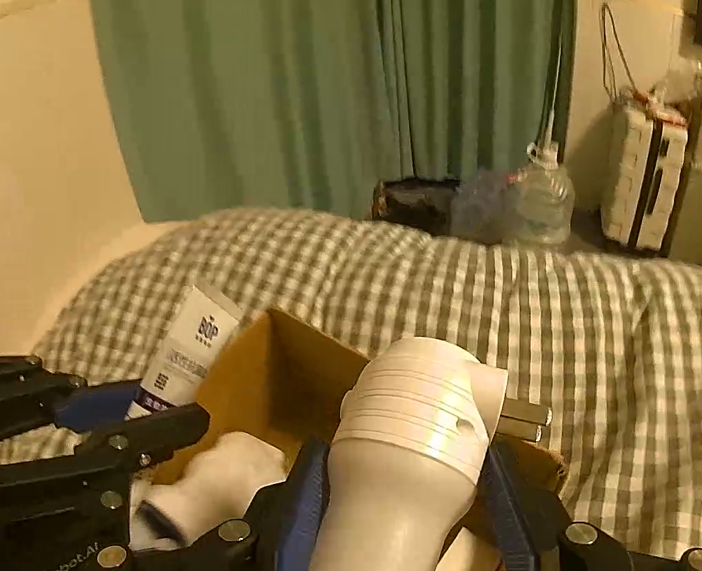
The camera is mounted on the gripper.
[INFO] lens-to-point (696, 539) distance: 14.5 cm
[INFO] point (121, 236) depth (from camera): 79.4 cm
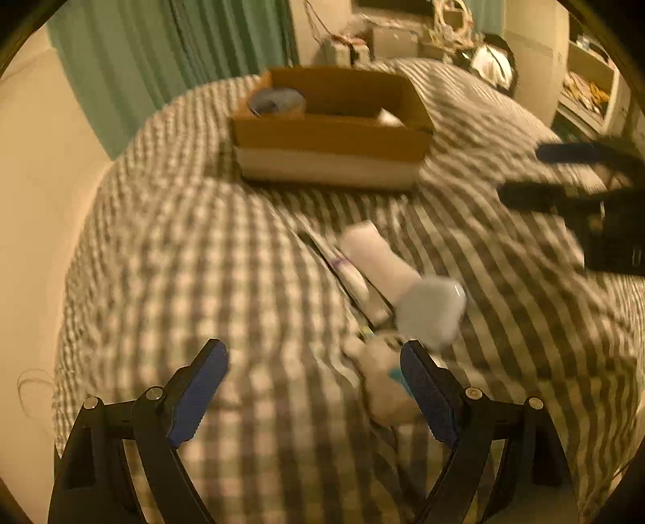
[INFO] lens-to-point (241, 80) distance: 38.0 cm
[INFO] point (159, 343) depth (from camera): 11.9 cm
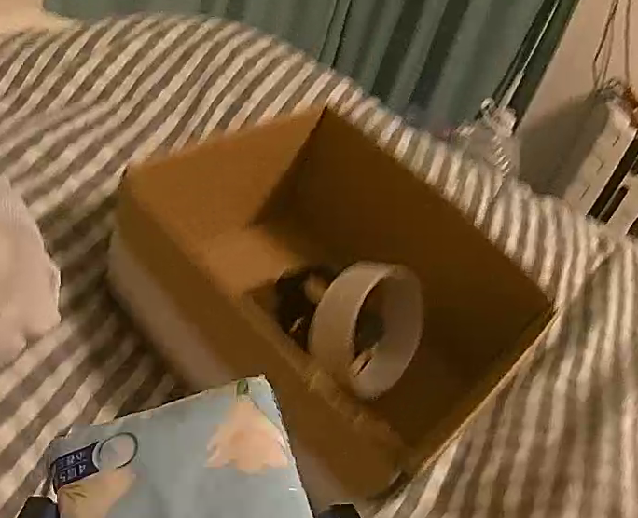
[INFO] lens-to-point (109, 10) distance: 110.8 cm
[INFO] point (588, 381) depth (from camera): 39.8 cm
